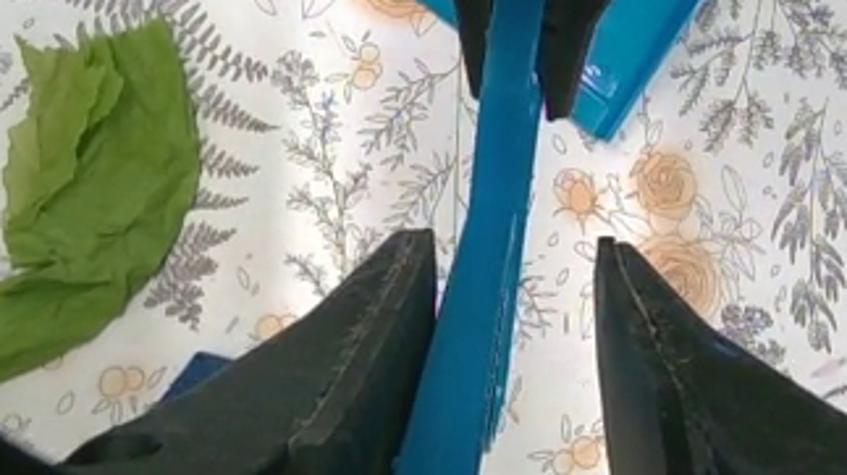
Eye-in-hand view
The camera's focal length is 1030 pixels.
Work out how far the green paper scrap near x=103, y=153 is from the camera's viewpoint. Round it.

About 39 centimetres

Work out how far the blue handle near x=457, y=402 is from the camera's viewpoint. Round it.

About 11 centimetres

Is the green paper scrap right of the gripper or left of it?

Left

